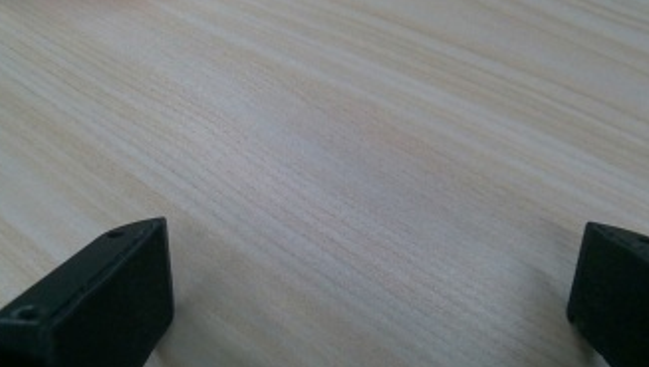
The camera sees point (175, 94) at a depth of 13.1 cm.
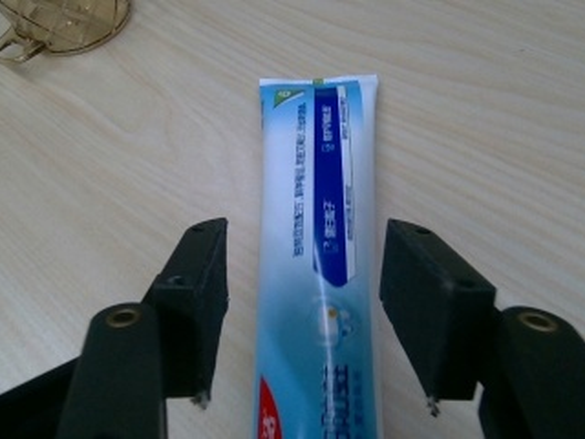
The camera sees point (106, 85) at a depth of 21.5 cm.
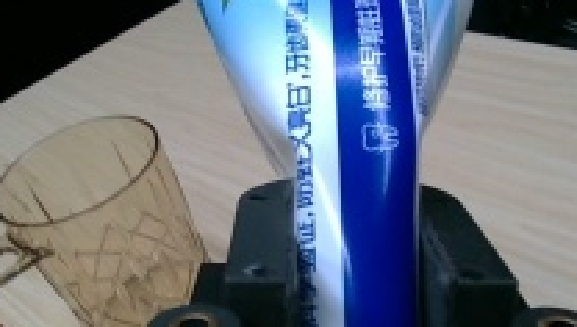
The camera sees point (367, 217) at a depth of 8.3 cm.
